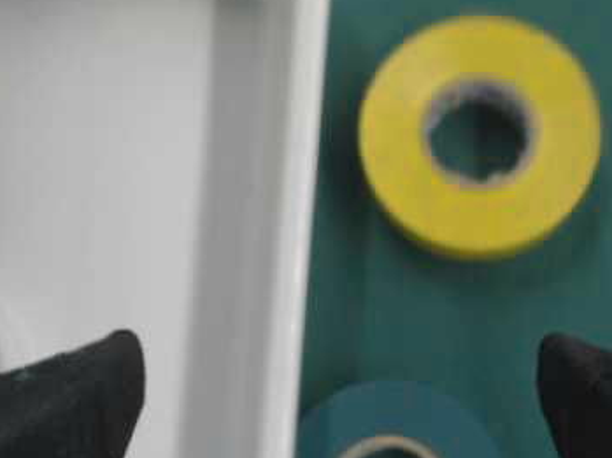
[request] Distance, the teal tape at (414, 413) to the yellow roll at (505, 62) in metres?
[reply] 0.116 metres
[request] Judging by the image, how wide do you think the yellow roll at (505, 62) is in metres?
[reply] 0.076 metres
